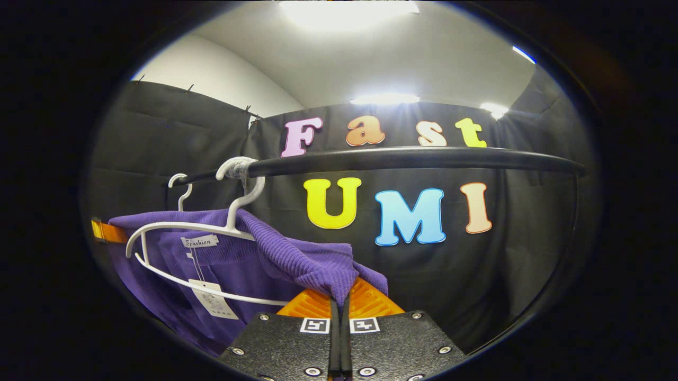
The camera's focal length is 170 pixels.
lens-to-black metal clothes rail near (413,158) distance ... 119 mm
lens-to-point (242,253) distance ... 153 mm
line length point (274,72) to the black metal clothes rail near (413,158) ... 2623 mm
